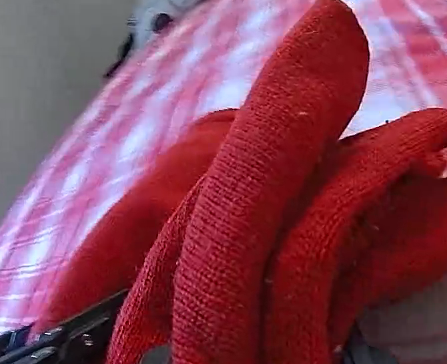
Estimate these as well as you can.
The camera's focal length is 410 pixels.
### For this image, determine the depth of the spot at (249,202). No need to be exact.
Around 10 cm.

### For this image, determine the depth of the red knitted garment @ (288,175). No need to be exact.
Around 10 cm.

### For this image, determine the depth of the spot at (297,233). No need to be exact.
Around 10 cm.

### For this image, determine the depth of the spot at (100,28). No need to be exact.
Around 199 cm.

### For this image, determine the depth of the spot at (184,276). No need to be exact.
Around 9 cm.

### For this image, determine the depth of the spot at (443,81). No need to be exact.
Around 27 cm.

